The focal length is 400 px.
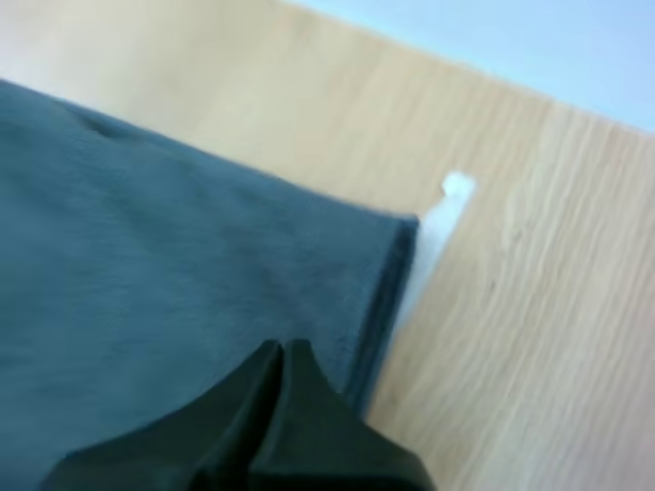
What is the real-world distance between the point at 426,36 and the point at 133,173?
15.2 cm

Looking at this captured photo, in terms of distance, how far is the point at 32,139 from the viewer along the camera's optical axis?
18.2 cm

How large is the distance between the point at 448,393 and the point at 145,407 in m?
0.112

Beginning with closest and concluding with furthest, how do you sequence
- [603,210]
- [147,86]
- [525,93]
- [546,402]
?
[546,402], [603,210], [525,93], [147,86]

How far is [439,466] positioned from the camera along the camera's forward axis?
0.133 m

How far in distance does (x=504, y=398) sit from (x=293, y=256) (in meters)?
0.091

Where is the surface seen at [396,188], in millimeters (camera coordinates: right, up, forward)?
(27, 26, 168)

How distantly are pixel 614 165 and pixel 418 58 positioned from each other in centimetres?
9.8

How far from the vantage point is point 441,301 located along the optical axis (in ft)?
0.496

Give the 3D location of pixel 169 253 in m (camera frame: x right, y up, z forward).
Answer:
(-0.067, -0.002, 0.162)

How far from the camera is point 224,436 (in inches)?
2.42

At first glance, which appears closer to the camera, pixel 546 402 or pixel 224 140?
pixel 546 402

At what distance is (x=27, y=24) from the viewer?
0.721 feet

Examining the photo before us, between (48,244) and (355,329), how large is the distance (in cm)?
13.8

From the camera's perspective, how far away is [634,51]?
6.92 inches

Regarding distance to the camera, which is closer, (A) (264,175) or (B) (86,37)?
(A) (264,175)

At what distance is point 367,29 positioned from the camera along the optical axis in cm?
19.8

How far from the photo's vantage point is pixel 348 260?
5.84 inches

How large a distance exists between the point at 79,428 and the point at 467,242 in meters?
0.165

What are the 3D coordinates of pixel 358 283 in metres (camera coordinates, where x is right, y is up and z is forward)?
(0.010, -0.013, 0.145)

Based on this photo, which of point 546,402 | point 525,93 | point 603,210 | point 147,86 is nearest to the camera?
point 546,402

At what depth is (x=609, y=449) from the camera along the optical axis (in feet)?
0.428

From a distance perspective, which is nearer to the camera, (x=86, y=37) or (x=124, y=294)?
(x=124, y=294)
